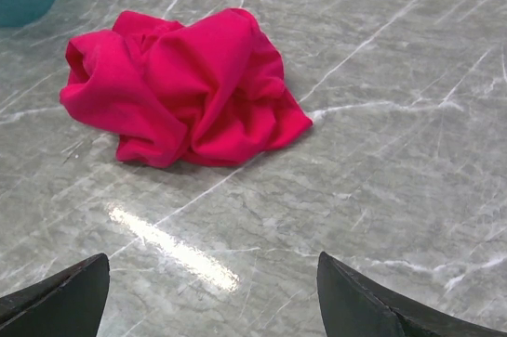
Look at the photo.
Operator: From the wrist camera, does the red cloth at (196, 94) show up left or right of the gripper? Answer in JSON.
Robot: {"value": "left"}
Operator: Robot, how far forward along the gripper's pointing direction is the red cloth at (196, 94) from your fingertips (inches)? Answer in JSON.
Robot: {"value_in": 9.3}
